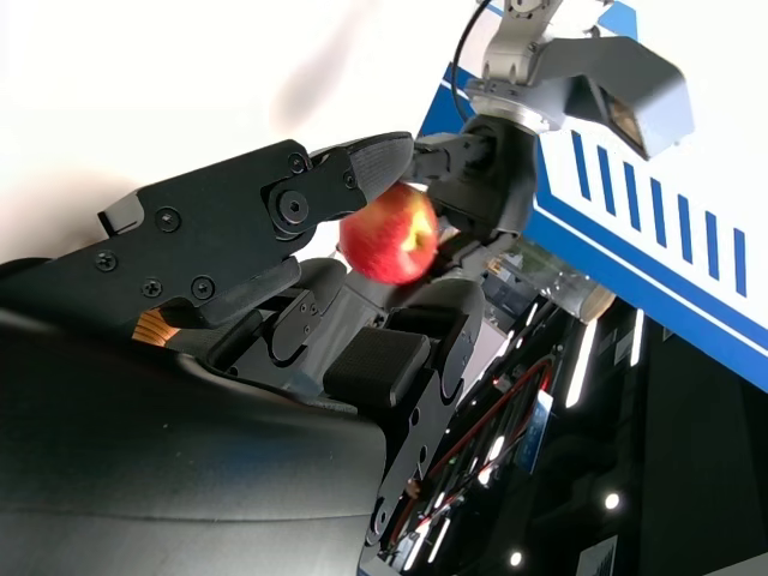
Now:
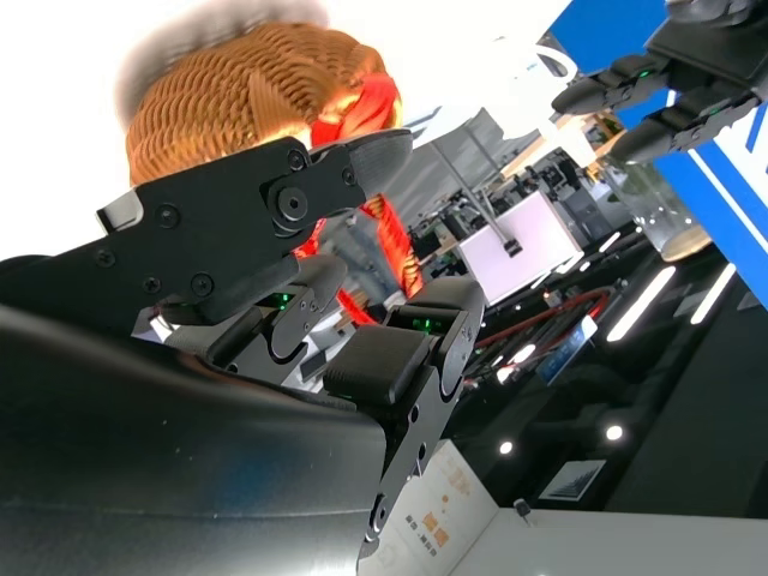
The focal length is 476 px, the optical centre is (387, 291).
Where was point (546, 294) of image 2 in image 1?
[495, 381]
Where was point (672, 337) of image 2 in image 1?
[622, 385]
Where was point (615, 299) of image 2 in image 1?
[558, 365]
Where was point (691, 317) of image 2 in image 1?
[630, 360]
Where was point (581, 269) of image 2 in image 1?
[517, 346]
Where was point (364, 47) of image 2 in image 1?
hidden
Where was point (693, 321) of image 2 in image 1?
[632, 363]
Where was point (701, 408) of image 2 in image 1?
[677, 445]
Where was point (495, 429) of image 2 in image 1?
[496, 541]
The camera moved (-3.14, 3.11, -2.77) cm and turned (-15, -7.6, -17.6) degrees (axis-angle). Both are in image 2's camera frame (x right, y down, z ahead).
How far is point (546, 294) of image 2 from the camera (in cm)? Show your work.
In image 1: (495, 381)
Lens distortion: small
Corrected for the turn = (495, 381) rotated by (15, 7.6, 17.6) degrees = (546, 297)
Shift in y = 297 - 294 = 3 px, too small to triangulate
Estimated depth ≈ 491.4 cm
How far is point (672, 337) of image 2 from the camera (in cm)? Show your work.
In image 1: (622, 385)
Lens distortion: small
Corrected for the turn = (622, 385) rotated by (15, 7.6, 17.6) degrees = (672, 342)
Shift in y = 342 - 337 = 5 px, too small to triangulate
Estimated depth ≈ 343.3 cm
